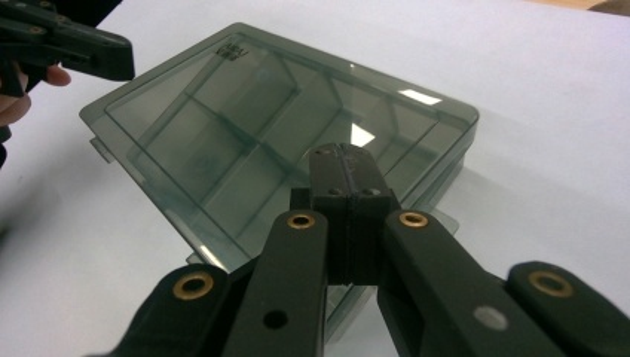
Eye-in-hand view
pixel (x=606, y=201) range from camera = 16 centimetres
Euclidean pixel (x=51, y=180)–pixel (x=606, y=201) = 45 centimetres
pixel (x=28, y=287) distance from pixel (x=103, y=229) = 8 centimetres
